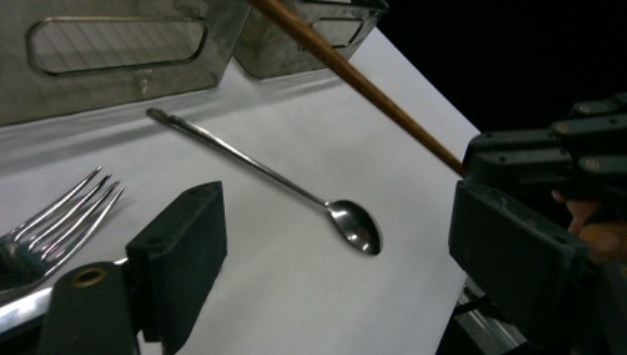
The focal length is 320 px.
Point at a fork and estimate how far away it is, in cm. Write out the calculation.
Pixel: (46, 240)
Endpoints: (38, 213), (69, 256)
Size in pixels = sqrt((69 - 38)^2 + (256 - 213)^2) = 53 px
True size: about 2.4 cm
Distance from the camera = focal length * true size / size in pixels = 320 * 2.4 / 53 = 14.5 cm
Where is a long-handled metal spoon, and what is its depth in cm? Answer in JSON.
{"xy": [354, 221], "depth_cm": 23.2}
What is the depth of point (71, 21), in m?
0.13
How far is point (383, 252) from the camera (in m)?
0.24
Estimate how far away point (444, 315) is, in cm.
23.4
